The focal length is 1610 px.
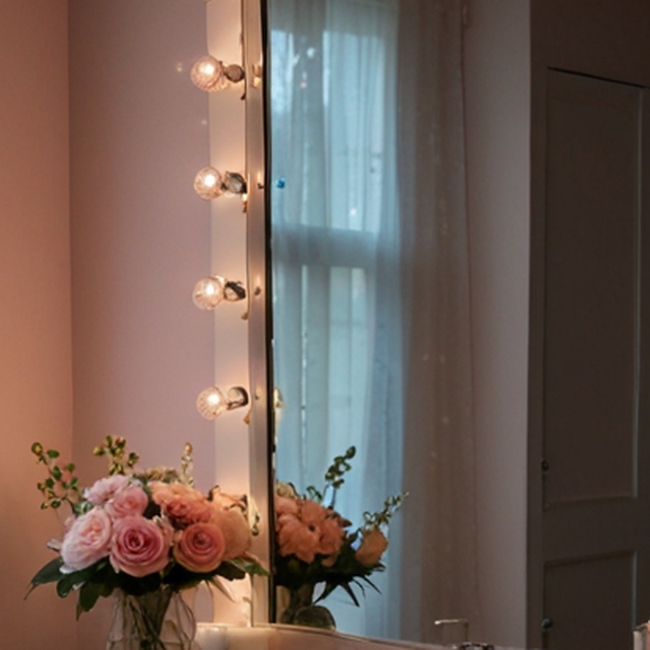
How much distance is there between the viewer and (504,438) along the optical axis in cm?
208

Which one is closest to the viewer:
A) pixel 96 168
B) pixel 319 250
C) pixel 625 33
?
pixel 625 33

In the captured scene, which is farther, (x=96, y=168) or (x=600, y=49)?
(x=96, y=168)

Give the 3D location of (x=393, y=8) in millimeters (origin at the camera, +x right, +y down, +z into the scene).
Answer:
(95, -434, 2271)

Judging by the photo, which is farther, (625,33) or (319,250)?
(319,250)

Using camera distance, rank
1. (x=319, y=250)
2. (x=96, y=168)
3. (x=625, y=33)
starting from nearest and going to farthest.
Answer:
1. (x=625, y=33)
2. (x=319, y=250)
3. (x=96, y=168)

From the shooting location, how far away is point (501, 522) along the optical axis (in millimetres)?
2079

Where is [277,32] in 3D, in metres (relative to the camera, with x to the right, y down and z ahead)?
(-0.07, -0.43, 2.45)

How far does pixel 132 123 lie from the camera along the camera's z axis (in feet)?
9.00

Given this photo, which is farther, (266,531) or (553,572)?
(266,531)

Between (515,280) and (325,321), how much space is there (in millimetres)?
356

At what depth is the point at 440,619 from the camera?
7.11 feet

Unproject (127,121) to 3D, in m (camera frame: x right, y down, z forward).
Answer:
(-0.33, -0.34, 2.75)

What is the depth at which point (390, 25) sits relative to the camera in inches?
89.6

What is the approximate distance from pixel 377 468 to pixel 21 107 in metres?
0.99

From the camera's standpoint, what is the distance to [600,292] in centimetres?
199

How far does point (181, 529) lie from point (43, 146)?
0.88 m

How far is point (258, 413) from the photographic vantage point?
2438 mm

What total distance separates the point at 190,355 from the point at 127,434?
0.21 m

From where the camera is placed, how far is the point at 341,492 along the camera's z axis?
2314 millimetres

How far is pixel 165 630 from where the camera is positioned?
229 cm

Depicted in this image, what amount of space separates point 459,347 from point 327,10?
0.56m

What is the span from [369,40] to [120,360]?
77 centimetres
